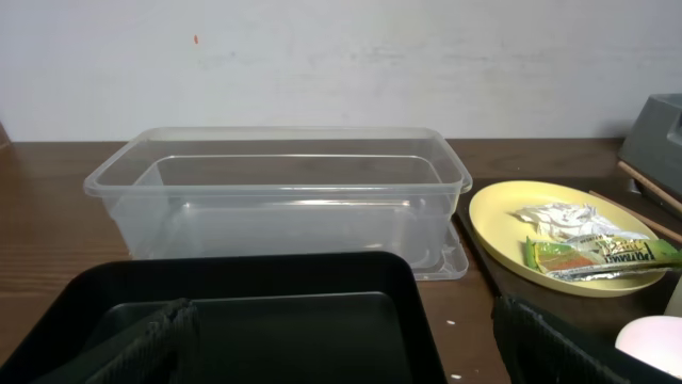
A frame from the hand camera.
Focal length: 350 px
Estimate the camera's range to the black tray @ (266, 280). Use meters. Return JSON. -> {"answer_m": 0.300}
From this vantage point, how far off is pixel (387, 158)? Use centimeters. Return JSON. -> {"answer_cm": 40.5}
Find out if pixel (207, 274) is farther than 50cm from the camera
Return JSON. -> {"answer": false}
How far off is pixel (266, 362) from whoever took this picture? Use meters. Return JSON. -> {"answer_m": 0.256}
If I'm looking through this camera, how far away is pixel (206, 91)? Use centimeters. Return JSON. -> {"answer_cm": 56.8}
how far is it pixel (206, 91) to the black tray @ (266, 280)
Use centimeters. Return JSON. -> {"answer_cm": 39.6}
